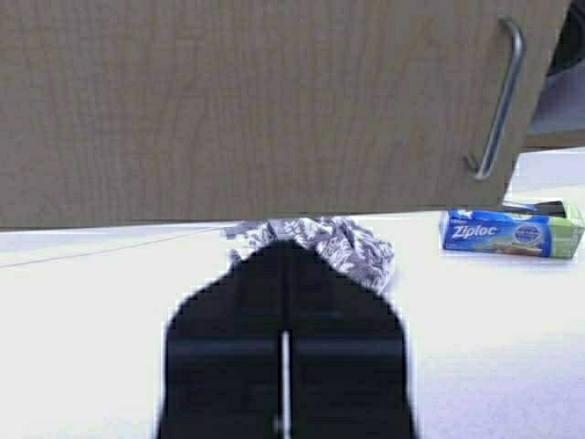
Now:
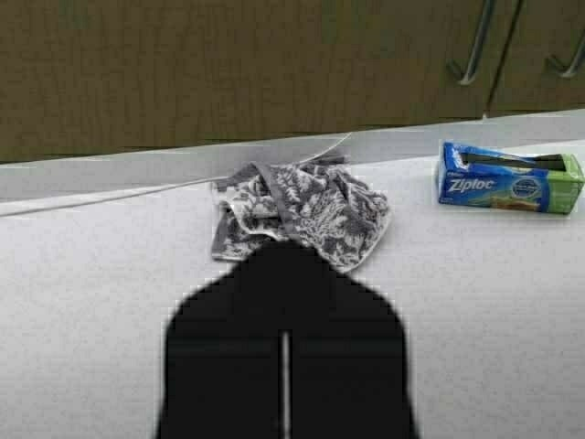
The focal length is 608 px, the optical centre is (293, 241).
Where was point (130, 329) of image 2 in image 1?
[142, 376]
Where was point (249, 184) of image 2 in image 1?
[258, 232]
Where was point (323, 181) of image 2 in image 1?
[329, 229]
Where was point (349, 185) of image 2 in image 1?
[355, 232]
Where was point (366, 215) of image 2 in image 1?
[373, 261]
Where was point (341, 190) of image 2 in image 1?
[347, 238]
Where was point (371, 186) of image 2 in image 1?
[376, 233]
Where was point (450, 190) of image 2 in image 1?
[454, 236]
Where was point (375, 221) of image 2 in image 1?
[381, 268]
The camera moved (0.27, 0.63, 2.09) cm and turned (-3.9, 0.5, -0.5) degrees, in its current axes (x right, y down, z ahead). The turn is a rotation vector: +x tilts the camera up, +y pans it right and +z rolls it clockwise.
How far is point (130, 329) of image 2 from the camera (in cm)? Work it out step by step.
In image 1: (142, 376)
Lens distortion: small
Corrected for the turn = (142, 376) rotated by (3.9, -0.5, 0.5) degrees = (137, 332)
Disparity in x = 137 − 130 = 7 px, too small to triangulate
Depth by eye ≈ 67.7 cm
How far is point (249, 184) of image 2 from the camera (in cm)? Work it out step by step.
In image 1: (258, 232)
Lens distortion: small
Corrected for the turn = (258, 232) rotated by (3.9, -0.5, 0.5) degrees = (253, 190)
Disparity in y = 190 − 184 = 6 px, too small to triangulate
Depth by eye ≈ 79.7 cm
